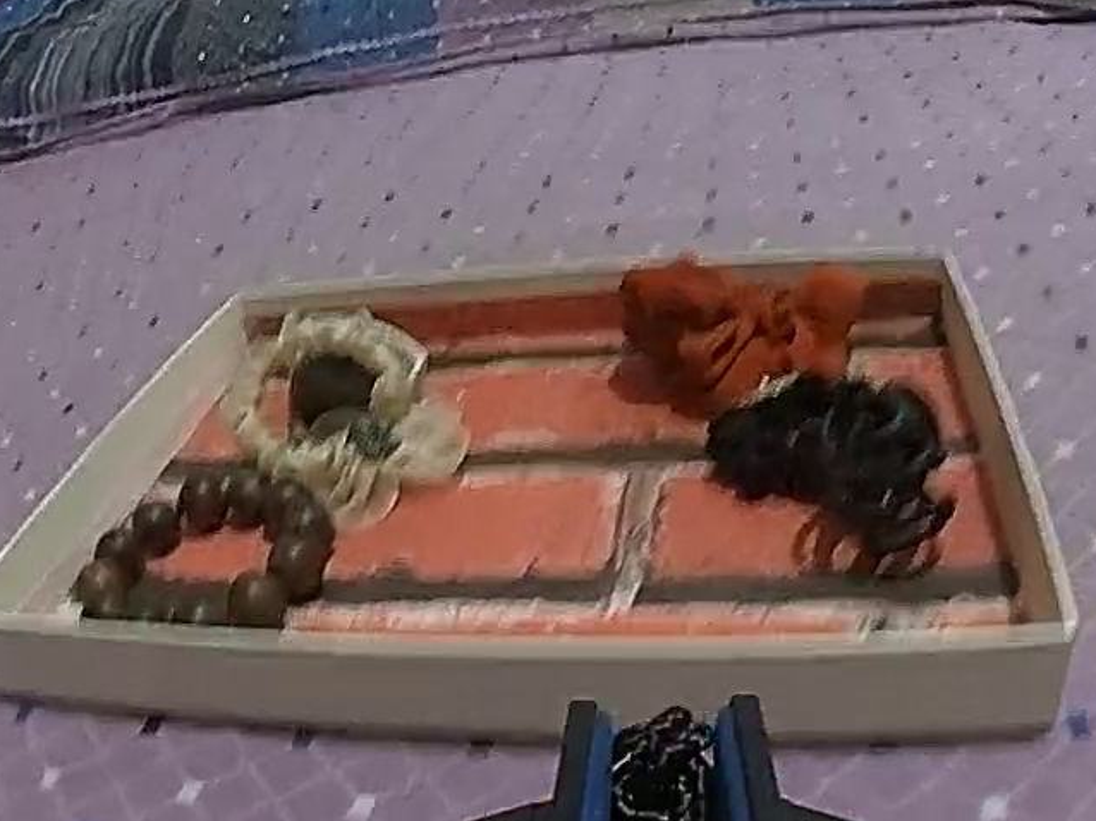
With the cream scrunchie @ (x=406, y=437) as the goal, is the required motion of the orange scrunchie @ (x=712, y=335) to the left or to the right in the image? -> left
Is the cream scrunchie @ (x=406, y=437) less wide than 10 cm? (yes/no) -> yes
